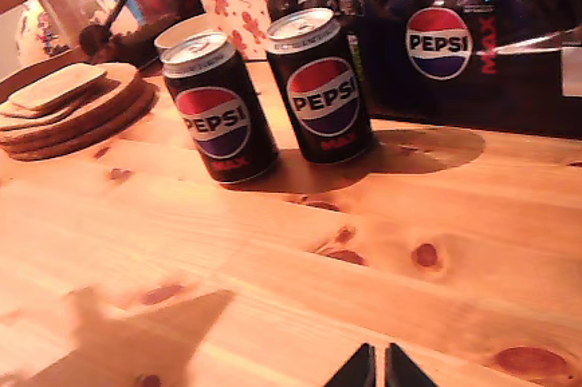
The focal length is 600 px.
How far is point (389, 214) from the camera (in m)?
0.44
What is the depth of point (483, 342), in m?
0.33
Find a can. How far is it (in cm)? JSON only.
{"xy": [207, 78], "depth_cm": 46.3}
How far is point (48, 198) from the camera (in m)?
0.60
